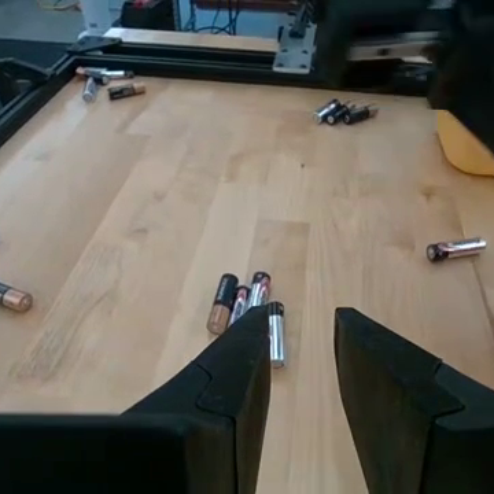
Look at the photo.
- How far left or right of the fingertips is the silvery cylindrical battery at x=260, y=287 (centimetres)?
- Left by 1.5 cm.
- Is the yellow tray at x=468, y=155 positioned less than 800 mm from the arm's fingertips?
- Yep.
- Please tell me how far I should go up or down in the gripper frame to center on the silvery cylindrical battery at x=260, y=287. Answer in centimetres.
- Down by 8.6 cm.
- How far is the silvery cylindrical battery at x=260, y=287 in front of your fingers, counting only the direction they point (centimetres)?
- 21.3 cm.
